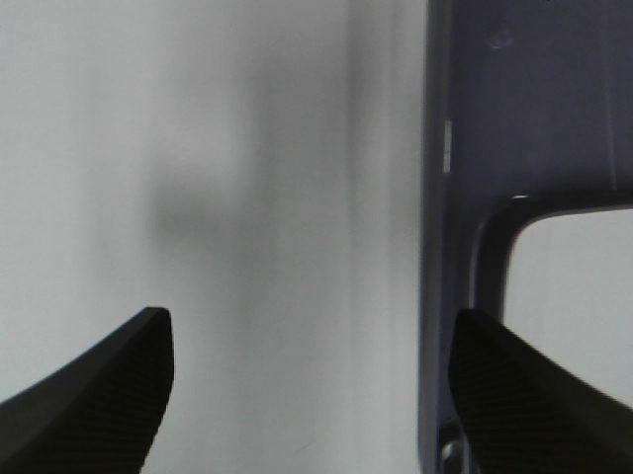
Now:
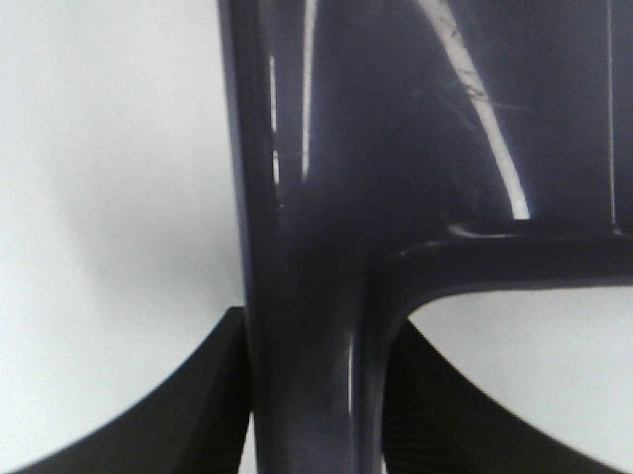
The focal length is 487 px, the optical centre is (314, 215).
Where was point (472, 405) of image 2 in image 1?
on the gripper
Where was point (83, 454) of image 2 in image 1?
on the gripper
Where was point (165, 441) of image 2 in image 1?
on the gripper
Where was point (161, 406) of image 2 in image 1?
on the gripper
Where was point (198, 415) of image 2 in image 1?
on the gripper
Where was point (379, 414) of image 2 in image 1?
on the gripper
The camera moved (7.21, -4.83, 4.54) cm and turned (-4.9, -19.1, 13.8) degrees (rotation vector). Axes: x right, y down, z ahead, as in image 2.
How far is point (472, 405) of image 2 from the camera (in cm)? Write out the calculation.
In image 1: it moves with the camera, so can't triangulate
Estimated depth: about 7.8 cm
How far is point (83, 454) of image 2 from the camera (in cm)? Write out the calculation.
In image 1: it moves with the camera, so can't triangulate
Estimated depth: about 6.2 cm
